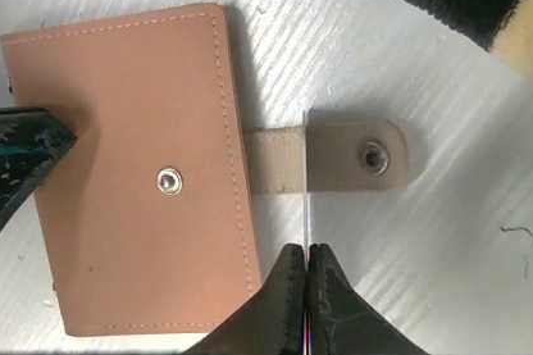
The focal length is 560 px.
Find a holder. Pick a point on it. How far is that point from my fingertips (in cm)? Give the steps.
Where the fingertips would meet: pixel (306, 254), depth ≈ 15.0 cm
Holder: pixel (137, 177), depth ≈ 18.1 cm
Ahead = object depth − fingertip depth = 18.1 − 15.0 = 3.1 cm
Right of the fingertips ≈ -5.6 cm
Down from the fingertips ≈ -2.1 cm
Total distance = √(ahead² + right² + down²) = √(3.1² + (-5.6)² + (-2.1)²) = 6.7 cm
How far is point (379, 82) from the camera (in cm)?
16.5
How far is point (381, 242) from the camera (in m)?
0.18
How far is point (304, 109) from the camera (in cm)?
17.2
